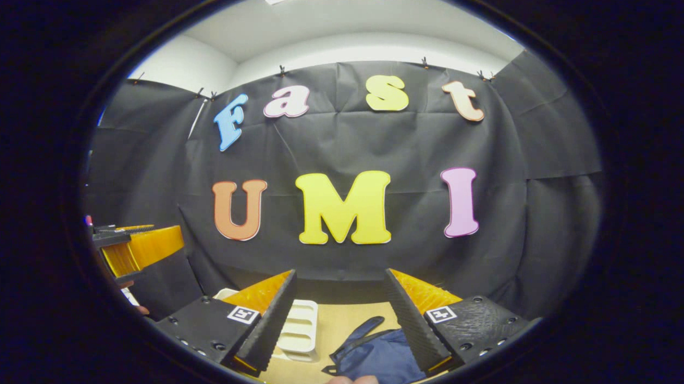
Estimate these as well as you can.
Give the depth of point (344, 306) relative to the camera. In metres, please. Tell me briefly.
0.67 meters.
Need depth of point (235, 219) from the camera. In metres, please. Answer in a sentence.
Its depth is about 0.71 meters.
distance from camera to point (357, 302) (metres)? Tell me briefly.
0.64 meters from the camera.
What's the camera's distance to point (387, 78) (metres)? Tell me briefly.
0.73 meters.
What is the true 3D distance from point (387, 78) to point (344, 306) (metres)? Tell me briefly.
Roughly 1.28 meters.
